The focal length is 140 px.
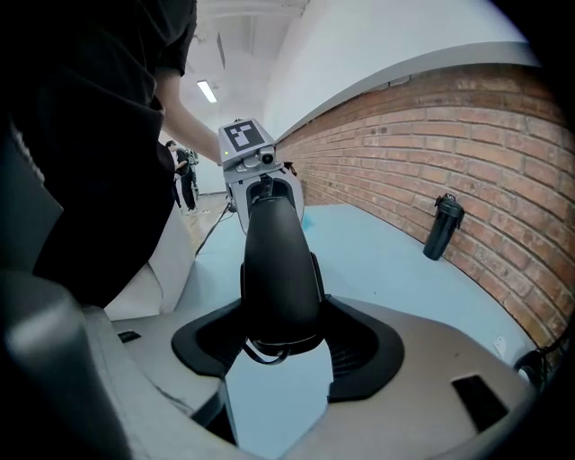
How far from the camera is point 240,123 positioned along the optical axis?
0.186 metres

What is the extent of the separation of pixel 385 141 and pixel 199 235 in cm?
224.4

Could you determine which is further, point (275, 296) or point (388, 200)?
point (388, 200)

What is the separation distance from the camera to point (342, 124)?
0.755 m

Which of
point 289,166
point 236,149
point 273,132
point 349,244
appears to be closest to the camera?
point 236,149

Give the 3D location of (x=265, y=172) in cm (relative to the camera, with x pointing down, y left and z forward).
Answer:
(-9.7, 3.8, 21.7)

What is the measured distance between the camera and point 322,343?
176mm

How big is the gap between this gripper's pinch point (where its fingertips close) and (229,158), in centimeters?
19.3

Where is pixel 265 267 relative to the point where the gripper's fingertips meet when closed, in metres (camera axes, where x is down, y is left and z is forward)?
(-0.023, 0.011, 0.000)

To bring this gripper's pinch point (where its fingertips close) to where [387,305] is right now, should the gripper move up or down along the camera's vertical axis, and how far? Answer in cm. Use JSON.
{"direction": "down", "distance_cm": 10.6}

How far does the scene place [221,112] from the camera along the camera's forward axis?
2941 millimetres

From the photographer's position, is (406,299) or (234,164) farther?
(406,299)

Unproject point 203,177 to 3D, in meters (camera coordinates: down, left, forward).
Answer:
(-1.678, 2.704, 3.777)

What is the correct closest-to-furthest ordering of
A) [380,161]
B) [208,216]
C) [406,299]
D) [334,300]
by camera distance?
[334,300] < [406,299] < [380,161] < [208,216]

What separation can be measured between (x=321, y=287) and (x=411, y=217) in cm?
62.0

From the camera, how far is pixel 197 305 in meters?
0.226

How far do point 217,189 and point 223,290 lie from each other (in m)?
4.449

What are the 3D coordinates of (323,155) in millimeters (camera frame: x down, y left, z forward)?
(-644, -311, 1075)

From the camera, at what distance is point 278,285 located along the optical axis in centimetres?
10.0

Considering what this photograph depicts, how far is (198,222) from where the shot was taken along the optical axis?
7.250 ft

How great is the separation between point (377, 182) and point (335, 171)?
0.416m

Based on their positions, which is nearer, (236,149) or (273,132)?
(236,149)

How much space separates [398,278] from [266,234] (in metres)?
0.366

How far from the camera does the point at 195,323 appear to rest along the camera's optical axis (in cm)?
6.2

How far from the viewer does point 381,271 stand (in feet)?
1.024

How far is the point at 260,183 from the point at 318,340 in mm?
230

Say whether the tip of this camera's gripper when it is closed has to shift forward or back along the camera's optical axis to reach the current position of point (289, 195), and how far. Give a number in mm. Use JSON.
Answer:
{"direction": "forward", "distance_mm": 126}
